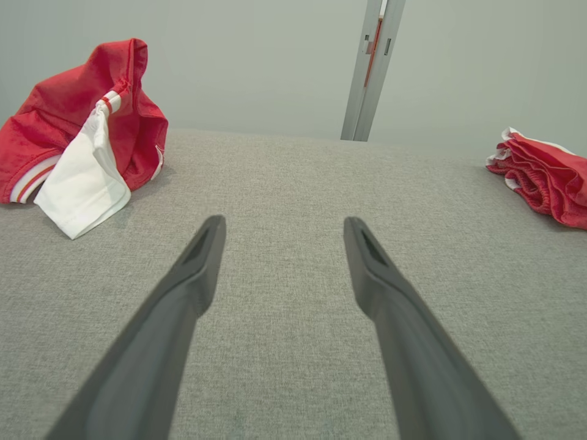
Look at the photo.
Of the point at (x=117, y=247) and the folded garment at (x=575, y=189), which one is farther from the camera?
folded garment at (x=575, y=189)
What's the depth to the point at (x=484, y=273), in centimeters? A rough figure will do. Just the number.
26
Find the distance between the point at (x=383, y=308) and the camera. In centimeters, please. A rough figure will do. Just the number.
8
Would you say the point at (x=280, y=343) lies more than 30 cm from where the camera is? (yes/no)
No
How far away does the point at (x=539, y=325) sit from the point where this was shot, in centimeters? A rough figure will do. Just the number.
23
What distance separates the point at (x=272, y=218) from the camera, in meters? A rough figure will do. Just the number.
0.28
